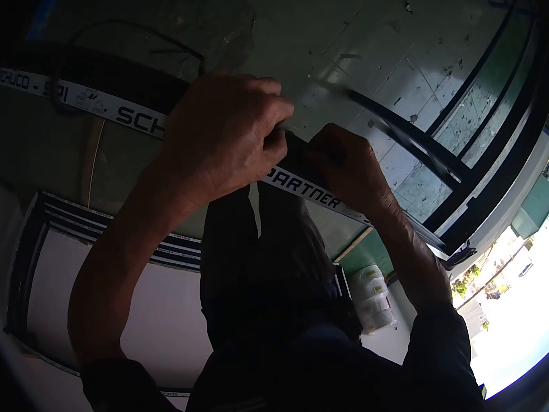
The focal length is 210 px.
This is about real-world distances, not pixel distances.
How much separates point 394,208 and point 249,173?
17.4cm

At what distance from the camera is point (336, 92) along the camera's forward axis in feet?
3.187

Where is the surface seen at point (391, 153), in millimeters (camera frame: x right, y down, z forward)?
(835, -384, 1317)

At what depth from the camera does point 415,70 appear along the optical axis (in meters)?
0.888

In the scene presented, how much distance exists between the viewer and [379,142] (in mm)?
1235

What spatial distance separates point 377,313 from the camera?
1983 mm

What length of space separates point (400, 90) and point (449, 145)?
0.903 metres

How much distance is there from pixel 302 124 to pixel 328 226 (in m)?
1.200

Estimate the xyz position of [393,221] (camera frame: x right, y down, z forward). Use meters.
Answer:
(0.140, 0.018, 0.221)

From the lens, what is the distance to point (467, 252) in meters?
3.411

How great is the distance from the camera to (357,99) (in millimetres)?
991

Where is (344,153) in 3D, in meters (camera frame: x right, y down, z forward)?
(0.078, -0.060, 0.226)

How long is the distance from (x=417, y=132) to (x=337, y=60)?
55.2cm

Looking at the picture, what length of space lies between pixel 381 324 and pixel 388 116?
2274 mm

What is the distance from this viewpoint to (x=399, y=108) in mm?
1084

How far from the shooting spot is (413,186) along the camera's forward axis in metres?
1.630

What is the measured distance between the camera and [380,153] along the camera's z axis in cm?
129.8
